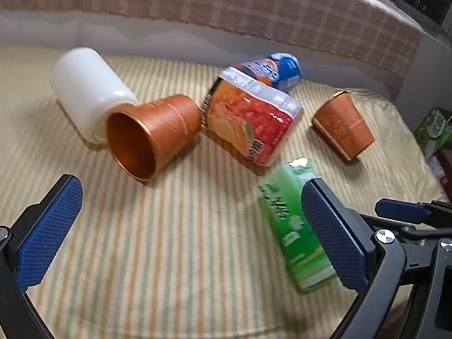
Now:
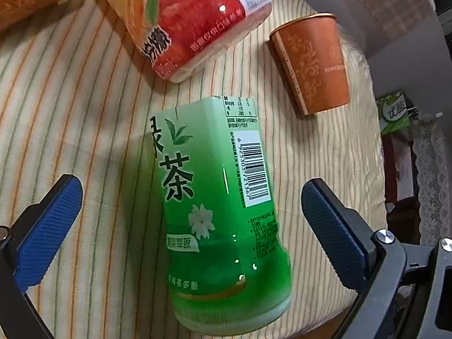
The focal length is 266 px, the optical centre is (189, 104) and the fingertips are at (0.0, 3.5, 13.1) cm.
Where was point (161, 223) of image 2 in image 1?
[278, 234]
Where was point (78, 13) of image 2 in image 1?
[201, 143]
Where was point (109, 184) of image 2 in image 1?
[249, 225]
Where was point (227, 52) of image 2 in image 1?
[289, 141]
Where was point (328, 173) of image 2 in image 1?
[381, 192]
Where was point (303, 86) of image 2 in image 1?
[341, 143]
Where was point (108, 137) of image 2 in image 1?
[241, 203]
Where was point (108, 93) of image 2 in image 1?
[234, 182]
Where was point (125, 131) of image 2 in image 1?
[249, 199]
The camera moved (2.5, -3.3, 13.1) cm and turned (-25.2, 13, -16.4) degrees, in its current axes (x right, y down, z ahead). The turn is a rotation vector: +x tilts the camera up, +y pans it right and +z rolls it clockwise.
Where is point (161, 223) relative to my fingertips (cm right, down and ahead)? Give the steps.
Same point in image 1: (278, 234)
Lens distortion: too large to triangulate
Depth by eye ≈ 14.3 cm
Right of the camera ≈ -1.6 cm
Down from the camera ≈ 6.9 cm
Offset = (right, down, depth) − fingertips = (-1.6, 6.9, 14.3) − (0.0, 3.5, 13.1) = (-1.6, 3.4, 1.2) cm
Between the fingers? no
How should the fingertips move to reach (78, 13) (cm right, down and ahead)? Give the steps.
Same point in image 1: (201, 143)
Lens distortion: too large to triangulate
Depth by eye ≈ 15.9 cm
Right of the camera ≈ -7.4 cm
Down from the camera ≈ -6.1 cm
Offset = (right, down, depth) − fingertips = (-7.4, -6.1, 15.9) − (0.0, 3.5, 13.1) = (-7.4, -9.6, 2.8) cm
Between the fingers? no
